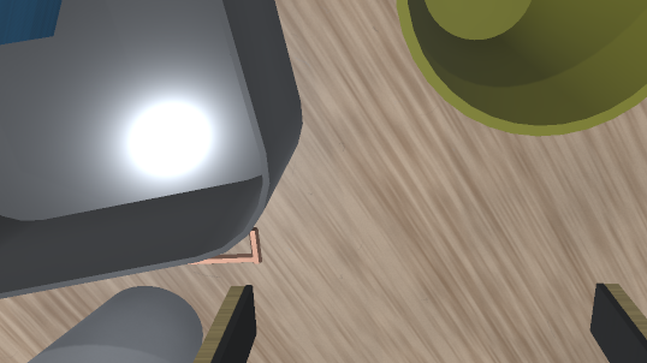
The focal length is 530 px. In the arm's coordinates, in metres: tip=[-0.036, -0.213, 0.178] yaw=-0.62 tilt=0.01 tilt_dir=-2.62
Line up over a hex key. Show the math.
Hex key: pixel (239, 257)
Going straight down, the gripper lands at: (400, 132)
Error right in the picture: about -0.084 m
Error up in the picture: about -0.068 m
Picture right, in the arm's axes = (cos(yaw), sin(yaw)) = (cos(-0.62), sin(-0.62)) = (0.814, -0.581)
Picture up, in the arm's axes = (-sin(yaw), cos(yaw)) = (0.581, 0.814)
Move = error right * picture right + error up * picture up = -0.084 * (0.814, -0.581) + (-0.068) * (0.581, 0.814) = (-0.108, -0.007) m
New position = tip + move = (-0.036, -0.213) + (-0.108, -0.007) = (-0.144, -0.220) m
Distance to move = sqrt((-0.108)^2 + (-0.007)^2) = 0.108 m
Lined up before moving (within 0.02 m)? 0.108 >= 0.02, so no
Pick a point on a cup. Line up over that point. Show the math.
Cup: pixel (551, 24)
Going straight down, the gripper lands at: (400, 132)
Error right in the picture: about 0.059 m
Error up in the picture: about 0.055 m
Picture right, in the arm's axes = (cos(yaw), sin(yaw)) = (cos(-0.62), sin(-0.62)) = (0.814, -0.581)
Picture up, in the arm's axes = (-sin(yaw), cos(yaw)) = (0.581, 0.814)
Move = error right * picture right + error up * picture up = 0.059 * (0.814, -0.581) + 0.055 * (0.581, 0.814) = (0.080, 0.010) m
New position = tip + move = (-0.036, -0.213) + (0.080, 0.010) = (0.044, -0.203) m
Distance to move = sqrt(0.080^2 + 0.010^2) = 0.081 m
Lined up before moving (within 0.02 m)? 0.081 >= 0.02, so no
